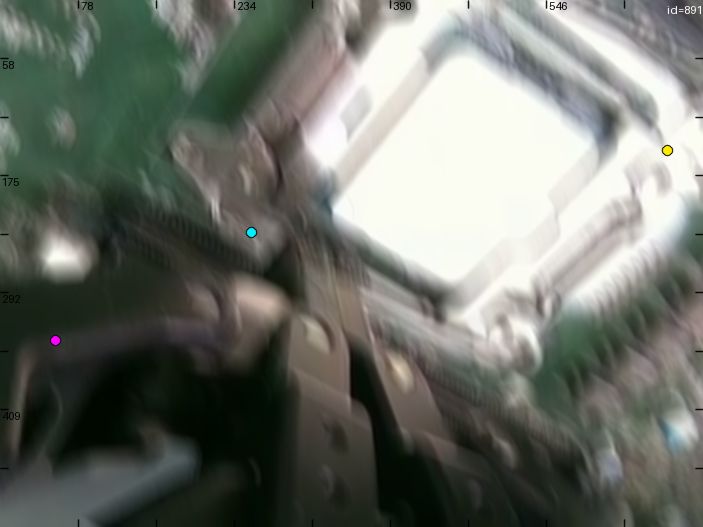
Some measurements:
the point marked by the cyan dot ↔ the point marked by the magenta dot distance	3.4 in
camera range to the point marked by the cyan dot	6.6 in
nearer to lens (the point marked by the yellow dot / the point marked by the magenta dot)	The point marked by the magenta dot
